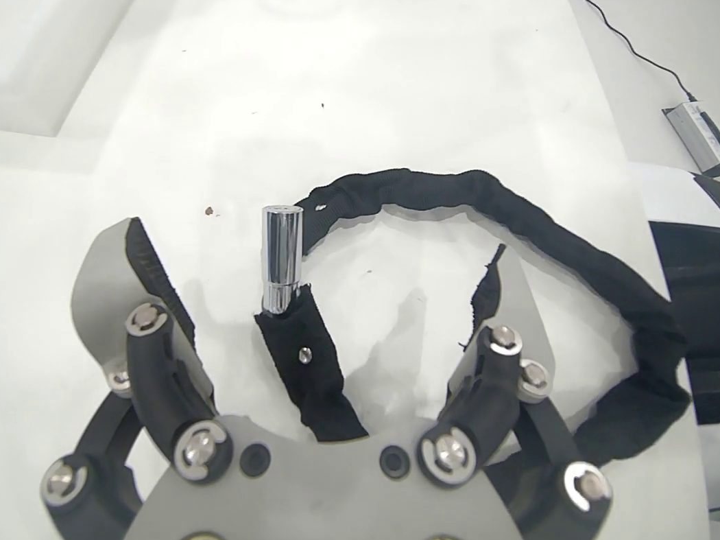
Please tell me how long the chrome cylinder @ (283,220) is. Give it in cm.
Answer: I'd guess 5.1cm.
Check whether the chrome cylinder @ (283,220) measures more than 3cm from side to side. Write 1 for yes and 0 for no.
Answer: 0
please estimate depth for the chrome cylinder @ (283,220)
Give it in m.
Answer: 0.145m, roughly.
